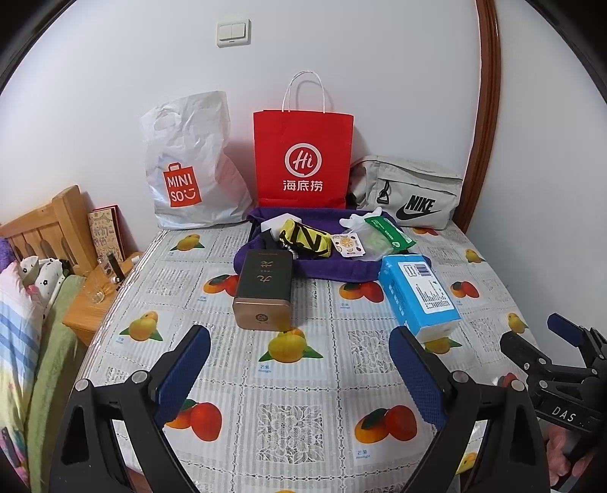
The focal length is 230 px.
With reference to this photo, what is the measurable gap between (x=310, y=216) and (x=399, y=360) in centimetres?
50.6

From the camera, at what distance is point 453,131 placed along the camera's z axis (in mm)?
556

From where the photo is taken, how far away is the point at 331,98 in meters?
0.514

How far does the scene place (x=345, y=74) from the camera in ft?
1.534

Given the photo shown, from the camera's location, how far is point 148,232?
2.386 feet

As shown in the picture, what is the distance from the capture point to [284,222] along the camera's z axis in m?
0.500

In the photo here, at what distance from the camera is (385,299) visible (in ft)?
1.311

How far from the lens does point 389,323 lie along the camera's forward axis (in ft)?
1.185

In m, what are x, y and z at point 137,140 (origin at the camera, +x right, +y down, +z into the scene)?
(-0.506, -0.384, 0.522)

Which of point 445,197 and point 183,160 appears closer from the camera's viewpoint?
point 183,160

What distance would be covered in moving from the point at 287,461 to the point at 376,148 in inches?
29.31

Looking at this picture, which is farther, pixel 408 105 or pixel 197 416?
pixel 408 105

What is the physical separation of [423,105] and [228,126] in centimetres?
56.7

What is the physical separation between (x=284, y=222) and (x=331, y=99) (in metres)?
0.374

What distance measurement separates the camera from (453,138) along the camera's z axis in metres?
0.573

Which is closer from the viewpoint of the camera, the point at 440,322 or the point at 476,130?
the point at 440,322

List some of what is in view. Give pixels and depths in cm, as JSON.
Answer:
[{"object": "red bag", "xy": [303, 159], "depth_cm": 50.8}, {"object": "wall", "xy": [398, 76], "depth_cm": 46.0}]

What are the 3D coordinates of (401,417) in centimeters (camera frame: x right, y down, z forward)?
(13.3, 20.0, 23.4)
